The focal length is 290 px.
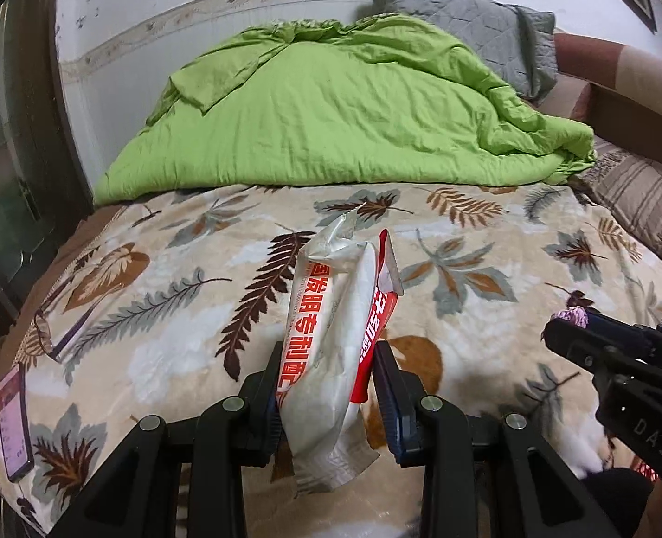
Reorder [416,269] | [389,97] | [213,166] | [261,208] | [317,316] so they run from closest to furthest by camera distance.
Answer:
[317,316], [416,269], [261,208], [213,166], [389,97]

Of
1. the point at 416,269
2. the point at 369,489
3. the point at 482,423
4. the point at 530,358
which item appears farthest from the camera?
the point at 416,269

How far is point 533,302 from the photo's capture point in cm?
26.2

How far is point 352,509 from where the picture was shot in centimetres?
13.5

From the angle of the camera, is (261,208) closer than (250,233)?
No

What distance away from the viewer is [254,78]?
0.52 metres

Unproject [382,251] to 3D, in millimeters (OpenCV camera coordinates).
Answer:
(21, -7, 114)

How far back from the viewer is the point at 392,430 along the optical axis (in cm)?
7.2

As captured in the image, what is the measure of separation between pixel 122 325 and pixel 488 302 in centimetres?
41.7

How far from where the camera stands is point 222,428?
0.07 m

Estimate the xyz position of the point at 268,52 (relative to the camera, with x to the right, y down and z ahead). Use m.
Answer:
(-0.150, -0.515, 0.522)

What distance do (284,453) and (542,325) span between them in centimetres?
27.2

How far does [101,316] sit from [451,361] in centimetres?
40.1

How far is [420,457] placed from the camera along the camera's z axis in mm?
64

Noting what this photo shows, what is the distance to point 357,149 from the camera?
1.725 ft

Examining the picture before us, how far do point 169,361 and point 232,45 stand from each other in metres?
0.75

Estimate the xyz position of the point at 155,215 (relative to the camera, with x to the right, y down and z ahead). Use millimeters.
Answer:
(-336, -103, 465)

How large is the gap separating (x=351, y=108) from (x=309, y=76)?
131 mm

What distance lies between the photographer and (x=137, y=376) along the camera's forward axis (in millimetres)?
211

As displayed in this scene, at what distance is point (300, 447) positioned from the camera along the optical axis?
78mm

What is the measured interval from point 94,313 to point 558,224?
752mm

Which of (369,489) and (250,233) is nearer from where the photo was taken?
(369,489)

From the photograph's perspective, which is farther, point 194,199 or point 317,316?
point 194,199
